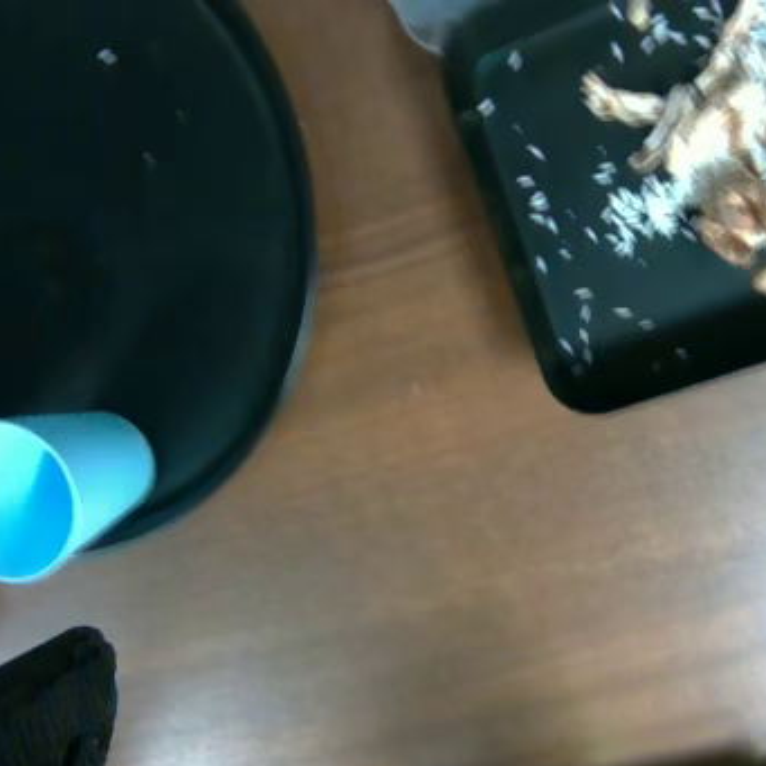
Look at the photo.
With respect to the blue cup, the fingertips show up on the right side of the frame.
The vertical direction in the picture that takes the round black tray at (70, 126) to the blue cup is down.
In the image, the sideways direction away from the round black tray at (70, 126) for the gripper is right.
